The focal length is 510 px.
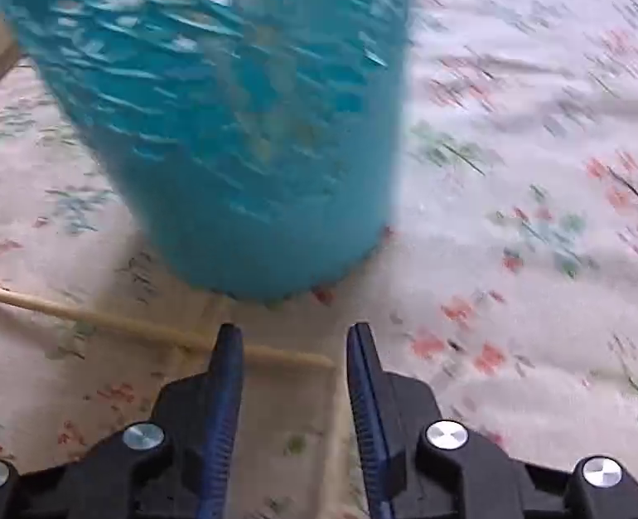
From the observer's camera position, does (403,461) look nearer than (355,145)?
Yes

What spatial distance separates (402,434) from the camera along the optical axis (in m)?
0.084

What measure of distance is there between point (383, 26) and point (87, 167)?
180mm

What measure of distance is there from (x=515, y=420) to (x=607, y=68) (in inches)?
8.18

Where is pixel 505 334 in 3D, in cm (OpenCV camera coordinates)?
(6.2, 2.5, 16.0)

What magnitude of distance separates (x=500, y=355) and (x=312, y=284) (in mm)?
68

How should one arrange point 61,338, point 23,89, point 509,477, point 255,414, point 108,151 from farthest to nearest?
point 23,89 → point 61,338 → point 255,414 → point 108,151 → point 509,477

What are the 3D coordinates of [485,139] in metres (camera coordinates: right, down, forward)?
(0.075, -0.052, 0.215)

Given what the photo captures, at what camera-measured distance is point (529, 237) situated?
0.594 feet

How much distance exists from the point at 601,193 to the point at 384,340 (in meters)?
0.112

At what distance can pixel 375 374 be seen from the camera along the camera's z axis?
0.101 m

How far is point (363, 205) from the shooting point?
160 millimetres

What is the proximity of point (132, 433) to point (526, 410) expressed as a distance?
11.5 centimetres

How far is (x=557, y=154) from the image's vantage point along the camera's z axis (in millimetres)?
204

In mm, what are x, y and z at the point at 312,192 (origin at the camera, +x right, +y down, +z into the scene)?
(-2, -19, 143)

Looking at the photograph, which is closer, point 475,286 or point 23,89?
point 475,286

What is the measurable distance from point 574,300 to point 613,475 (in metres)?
0.106

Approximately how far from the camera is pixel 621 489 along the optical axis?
0.064 m

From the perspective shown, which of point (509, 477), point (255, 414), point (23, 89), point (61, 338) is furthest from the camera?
point (23, 89)

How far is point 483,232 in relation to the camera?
0.185 m

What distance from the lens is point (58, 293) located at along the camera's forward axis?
0.189m

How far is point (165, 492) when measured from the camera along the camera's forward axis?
72 mm

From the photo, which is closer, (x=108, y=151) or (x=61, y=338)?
(x=108, y=151)
